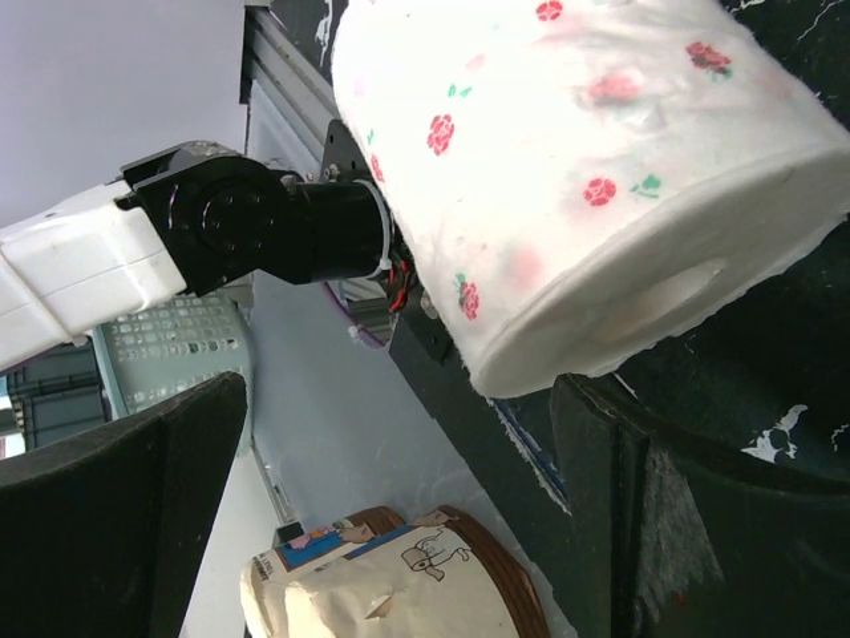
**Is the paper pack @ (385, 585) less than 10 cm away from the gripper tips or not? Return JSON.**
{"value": false}

